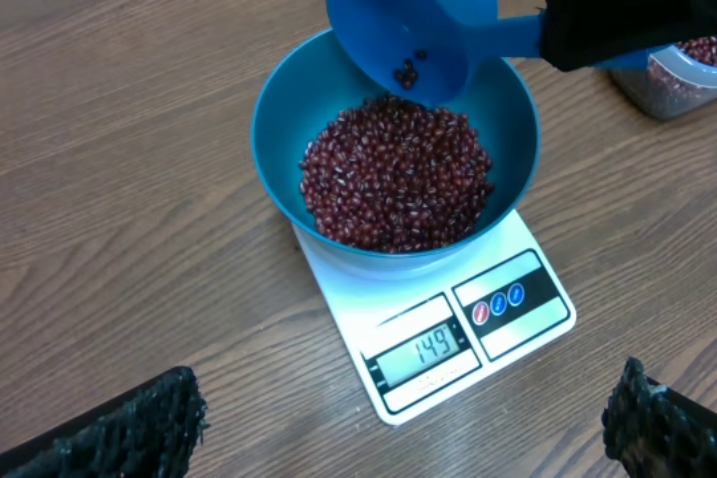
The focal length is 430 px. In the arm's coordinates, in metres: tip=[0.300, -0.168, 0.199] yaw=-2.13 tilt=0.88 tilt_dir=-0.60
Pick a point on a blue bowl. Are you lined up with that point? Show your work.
Blue bowl: pixel (319, 85)
Spot straight below the gripper: (397, 418)
Error right in the picture ≈ -0.058 m
Error up in the picture ≈ 0.206 m
Picture right, in the arm's axes = (cos(yaw), sin(yaw)) = (cos(-2.13), sin(-2.13)) = (-0.531, -0.848)
Picture up, in the arm's axes = (-sin(yaw), cos(yaw)) = (0.848, -0.531)
Move = error right × picture right + error up × picture up = -0.058 × (-0.531, -0.848) + 0.206 × (0.848, -0.531) = (0.205, -0.060) m
Target = tip + move = (0.300, -0.168) + (0.205, -0.060) = (0.505, -0.228) m
Length of the move = √(0.205² + (-0.060)²) = 0.214 m
Lined up (within 0.02 m)? 0.214 ≥ 0.02, so no
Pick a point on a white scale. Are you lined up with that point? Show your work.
White scale: pixel (436, 327)
Spot straight below the gripper: (397, 418)
Error right in the picture ≈ 0.024 m
Error up in the picture ≈ 0.058 m
Picture right, in the arm's axes = (cos(yaw), sin(yaw)) = (cos(-2.13), sin(-2.13)) = (-0.531, -0.848)
Picture up, in the arm's axes = (-sin(yaw), cos(yaw)) = (0.848, -0.531)
Move = error right × picture right + error up × picture up = 0.024 × (-0.531, -0.848) + 0.058 × (0.848, -0.531) = (0.036, -0.051) m
Target = tip + move = (0.300, -0.168) + (0.036, -0.051) = (0.336, -0.219) m
Length of the move = √(0.036² + (-0.051)²) = 0.062 m
Lined up (within 0.02 m)? 0.062 ≥ 0.02, so no
